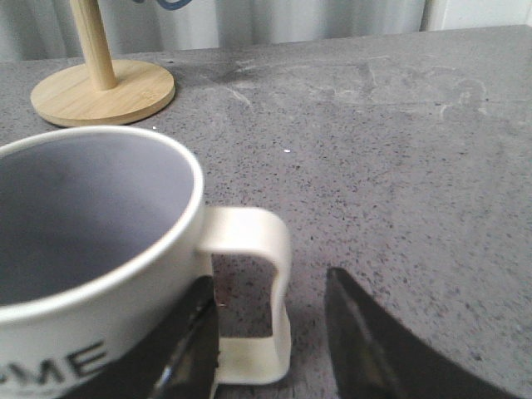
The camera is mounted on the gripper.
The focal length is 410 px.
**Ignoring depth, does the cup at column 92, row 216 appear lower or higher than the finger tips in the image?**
higher

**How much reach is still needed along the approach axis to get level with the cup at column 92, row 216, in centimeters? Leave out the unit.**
4.4

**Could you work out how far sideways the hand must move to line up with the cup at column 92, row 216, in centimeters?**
left: 6.8

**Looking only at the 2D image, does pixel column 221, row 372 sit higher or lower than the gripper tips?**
lower

